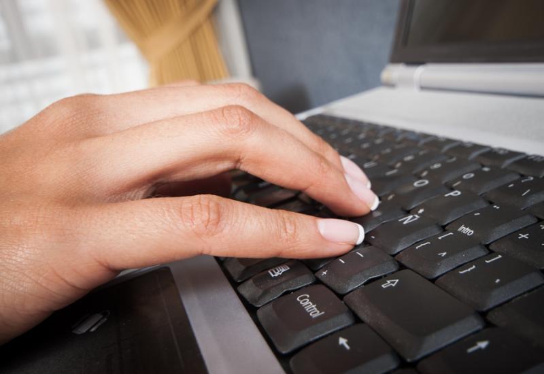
> Quick question, how long is the keyboard key at pixel x=412, y=313?
1) 3.1 centimeters
2) 1.7 centimeters
1)
